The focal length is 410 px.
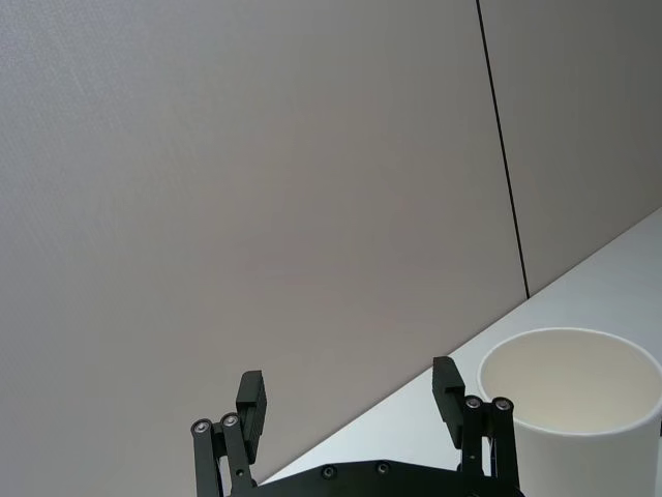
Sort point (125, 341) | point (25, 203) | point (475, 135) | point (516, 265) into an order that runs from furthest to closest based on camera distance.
point (516, 265) > point (475, 135) > point (125, 341) > point (25, 203)

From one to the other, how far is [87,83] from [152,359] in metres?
0.19

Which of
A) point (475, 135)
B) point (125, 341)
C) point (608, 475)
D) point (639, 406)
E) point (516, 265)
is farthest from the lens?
point (516, 265)

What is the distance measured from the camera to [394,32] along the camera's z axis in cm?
36.0

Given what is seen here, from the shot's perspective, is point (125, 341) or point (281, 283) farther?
point (281, 283)

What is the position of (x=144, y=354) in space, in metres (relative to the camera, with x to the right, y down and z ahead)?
(-0.137, 0.081, 0.294)

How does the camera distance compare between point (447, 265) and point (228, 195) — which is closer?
point (228, 195)

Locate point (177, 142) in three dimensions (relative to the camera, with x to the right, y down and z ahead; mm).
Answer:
(-110, -71, 287)

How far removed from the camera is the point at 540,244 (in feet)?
1.64

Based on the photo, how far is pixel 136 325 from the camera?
0.29 metres

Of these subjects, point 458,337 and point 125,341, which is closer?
point 125,341

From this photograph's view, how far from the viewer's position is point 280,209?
0.33m

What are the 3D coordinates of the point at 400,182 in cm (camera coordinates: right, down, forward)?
(6.4, -5.7, 38.5)

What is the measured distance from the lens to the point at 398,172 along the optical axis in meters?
0.38

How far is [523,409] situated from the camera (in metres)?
0.25

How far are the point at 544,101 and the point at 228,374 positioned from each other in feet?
1.47

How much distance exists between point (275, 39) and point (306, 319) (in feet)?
0.75

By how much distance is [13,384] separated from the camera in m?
0.26

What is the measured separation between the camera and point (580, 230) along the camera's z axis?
0.54m

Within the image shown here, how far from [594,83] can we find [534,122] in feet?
0.41

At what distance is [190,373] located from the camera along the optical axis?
12.30 inches

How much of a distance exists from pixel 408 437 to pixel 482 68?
0.36m

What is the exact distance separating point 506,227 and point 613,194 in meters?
0.22
